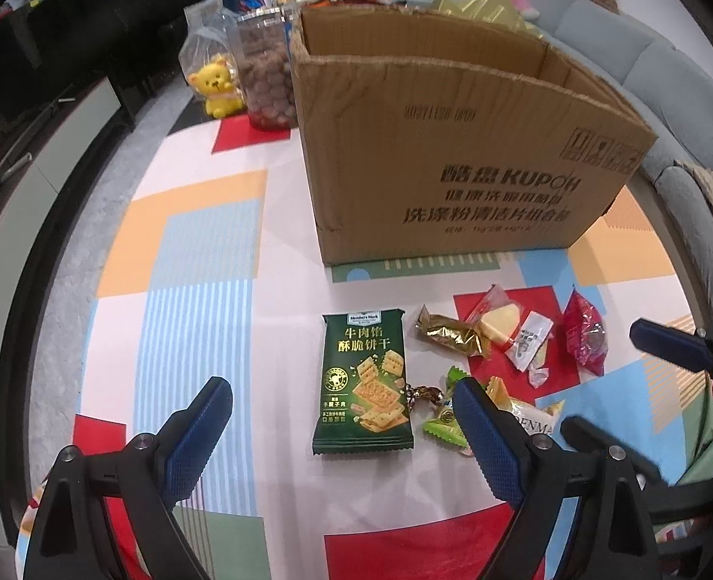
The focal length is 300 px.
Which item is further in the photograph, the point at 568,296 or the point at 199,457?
the point at 568,296

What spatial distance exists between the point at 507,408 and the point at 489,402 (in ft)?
0.253

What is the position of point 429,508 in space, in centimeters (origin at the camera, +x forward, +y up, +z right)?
(14.2, -13.2, 4.6)

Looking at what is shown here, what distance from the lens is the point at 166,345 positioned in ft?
0.619

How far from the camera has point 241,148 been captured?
0.291 metres

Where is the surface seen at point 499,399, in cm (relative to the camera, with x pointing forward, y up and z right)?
(15.6, -6.5, 8.7)

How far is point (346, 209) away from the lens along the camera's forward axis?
0.525ft

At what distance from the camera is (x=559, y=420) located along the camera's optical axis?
0.536 feet

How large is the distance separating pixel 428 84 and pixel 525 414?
173 millimetres

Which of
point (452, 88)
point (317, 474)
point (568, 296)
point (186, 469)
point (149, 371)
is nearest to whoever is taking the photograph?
point (186, 469)

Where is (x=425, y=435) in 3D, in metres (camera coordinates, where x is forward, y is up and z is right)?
(0.165, -0.088, 0.043)

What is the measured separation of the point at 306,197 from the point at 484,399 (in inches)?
8.55

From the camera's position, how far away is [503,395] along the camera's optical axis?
0.157 metres

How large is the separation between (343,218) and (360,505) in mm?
170

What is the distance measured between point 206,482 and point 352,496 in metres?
0.095

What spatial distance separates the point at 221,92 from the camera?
0.303 metres

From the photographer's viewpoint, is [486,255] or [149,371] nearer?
[149,371]

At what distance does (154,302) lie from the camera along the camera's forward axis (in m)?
0.204

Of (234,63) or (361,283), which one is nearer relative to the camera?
(361,283)

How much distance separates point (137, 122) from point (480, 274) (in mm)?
1875

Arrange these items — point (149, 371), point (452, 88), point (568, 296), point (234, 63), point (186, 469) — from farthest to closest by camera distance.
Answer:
1. point (234, 63)
2. point (568, 296)
3. point (149, 371)
4. point (452, 88)
5. point (186, 469)

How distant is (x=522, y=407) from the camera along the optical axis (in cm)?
14.5

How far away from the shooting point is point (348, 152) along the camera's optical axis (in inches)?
4.88
